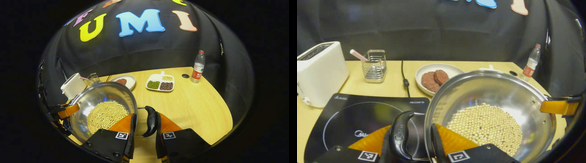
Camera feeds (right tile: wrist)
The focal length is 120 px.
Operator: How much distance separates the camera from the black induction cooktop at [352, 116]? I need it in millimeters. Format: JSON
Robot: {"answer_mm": 203}
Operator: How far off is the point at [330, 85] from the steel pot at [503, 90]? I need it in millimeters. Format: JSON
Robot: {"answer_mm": 519}
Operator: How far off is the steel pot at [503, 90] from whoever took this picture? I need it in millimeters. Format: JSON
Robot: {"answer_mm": 280}
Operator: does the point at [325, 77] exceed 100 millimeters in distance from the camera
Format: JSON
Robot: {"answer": true}
